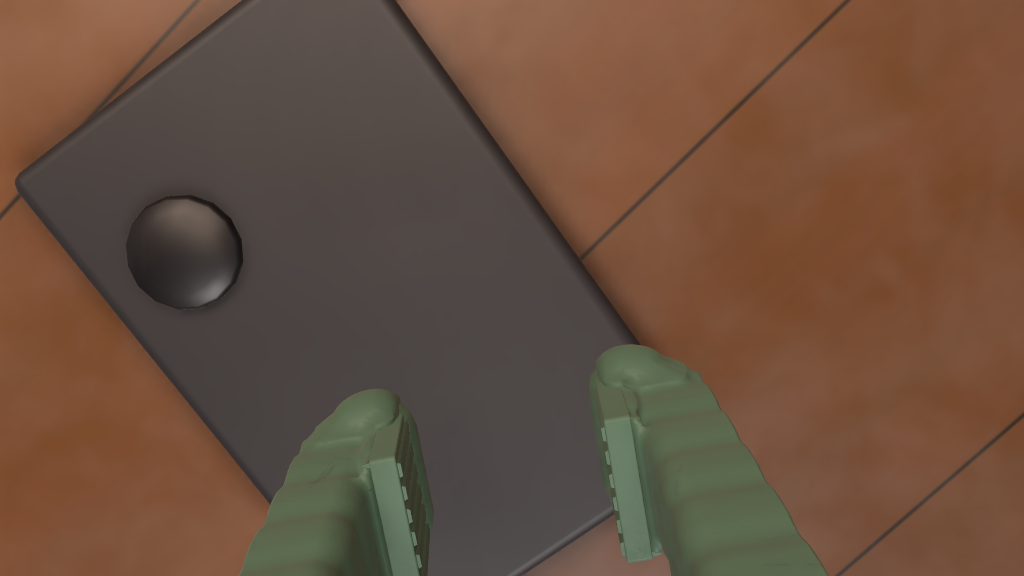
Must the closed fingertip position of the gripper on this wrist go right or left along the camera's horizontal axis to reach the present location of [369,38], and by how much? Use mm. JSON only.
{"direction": "left", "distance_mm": 42}

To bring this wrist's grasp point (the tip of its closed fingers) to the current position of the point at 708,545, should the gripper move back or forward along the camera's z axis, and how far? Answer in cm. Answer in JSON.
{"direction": "back", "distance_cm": 9.2}

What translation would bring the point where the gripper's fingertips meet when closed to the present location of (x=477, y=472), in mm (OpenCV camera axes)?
(-11, 19, 73)

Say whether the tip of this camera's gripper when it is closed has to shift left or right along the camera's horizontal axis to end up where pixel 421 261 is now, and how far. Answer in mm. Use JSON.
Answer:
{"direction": "left", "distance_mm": 28}

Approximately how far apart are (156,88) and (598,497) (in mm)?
187

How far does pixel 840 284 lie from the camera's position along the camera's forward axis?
0.30 m

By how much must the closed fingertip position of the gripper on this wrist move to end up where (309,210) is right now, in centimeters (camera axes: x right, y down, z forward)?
(-6.2, -6.5, 5.8)

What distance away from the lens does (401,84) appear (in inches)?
11.09

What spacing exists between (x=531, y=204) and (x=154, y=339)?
0.414 ft

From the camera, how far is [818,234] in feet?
0.98

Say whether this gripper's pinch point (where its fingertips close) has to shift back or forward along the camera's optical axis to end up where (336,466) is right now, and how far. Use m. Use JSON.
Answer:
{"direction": "back", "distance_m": 0.029}

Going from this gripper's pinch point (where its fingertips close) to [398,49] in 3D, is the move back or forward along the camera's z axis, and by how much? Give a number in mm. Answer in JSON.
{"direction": "forward", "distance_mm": 50}

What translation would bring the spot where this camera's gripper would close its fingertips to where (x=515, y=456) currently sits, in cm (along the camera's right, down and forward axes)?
(0.2, 1.3, 7.2)

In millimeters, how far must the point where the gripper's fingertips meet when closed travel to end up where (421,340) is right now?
75

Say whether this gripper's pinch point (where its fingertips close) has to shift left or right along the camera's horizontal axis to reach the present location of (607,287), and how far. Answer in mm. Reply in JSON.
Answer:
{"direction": "right", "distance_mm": 31}

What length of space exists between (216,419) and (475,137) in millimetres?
122

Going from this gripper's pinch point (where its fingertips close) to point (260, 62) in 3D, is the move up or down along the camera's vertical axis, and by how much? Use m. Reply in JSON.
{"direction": "up", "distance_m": 0.108}

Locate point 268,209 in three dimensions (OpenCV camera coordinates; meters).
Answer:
(-0.075, -0.024, 0.289)

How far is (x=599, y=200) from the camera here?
0.976 feet

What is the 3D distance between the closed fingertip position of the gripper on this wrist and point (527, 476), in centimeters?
7.6
